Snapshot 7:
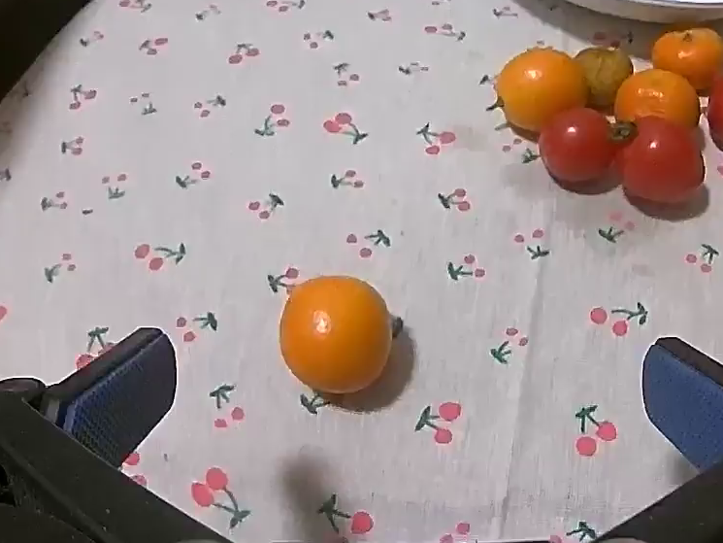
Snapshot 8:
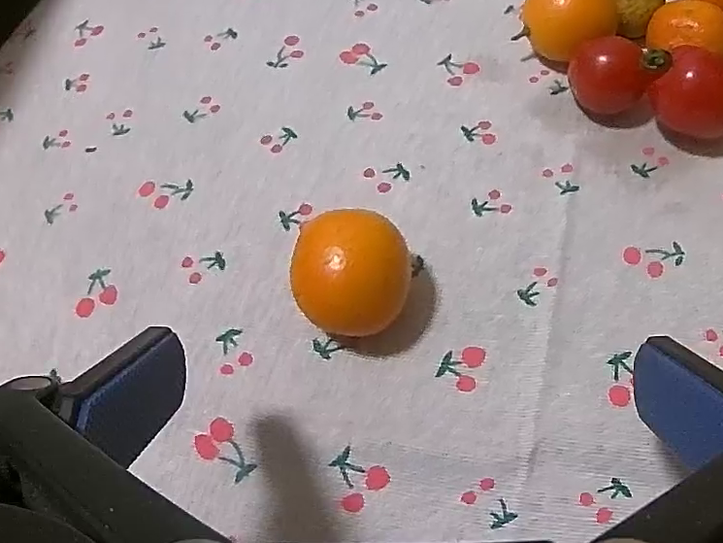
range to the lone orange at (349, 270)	18.3 centimeters
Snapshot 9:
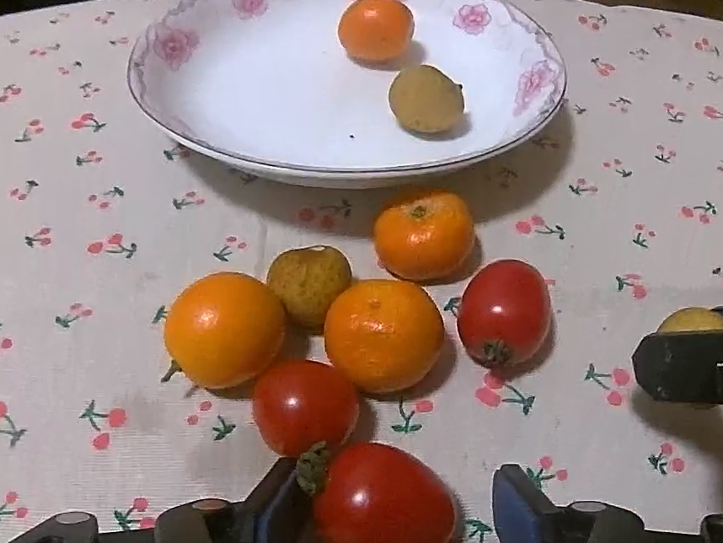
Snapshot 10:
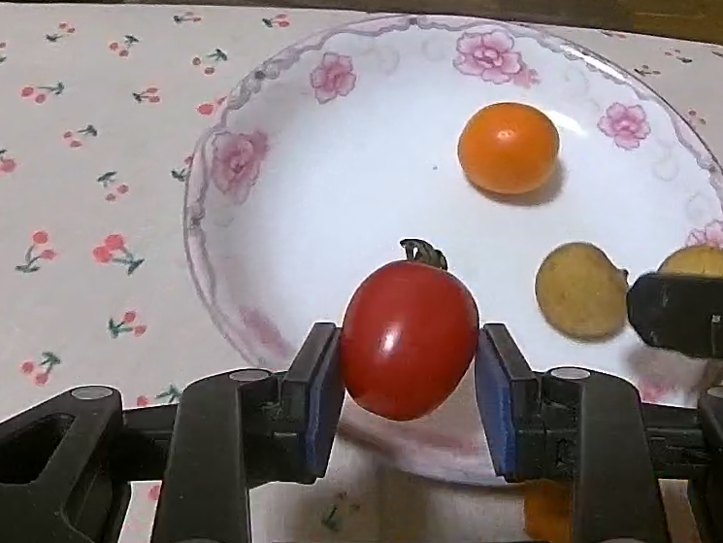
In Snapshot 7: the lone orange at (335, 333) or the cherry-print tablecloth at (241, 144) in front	the lone orange
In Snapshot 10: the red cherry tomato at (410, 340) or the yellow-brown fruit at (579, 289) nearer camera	the red cherry tomato
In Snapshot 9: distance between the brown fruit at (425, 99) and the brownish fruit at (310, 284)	10.0 centimeters
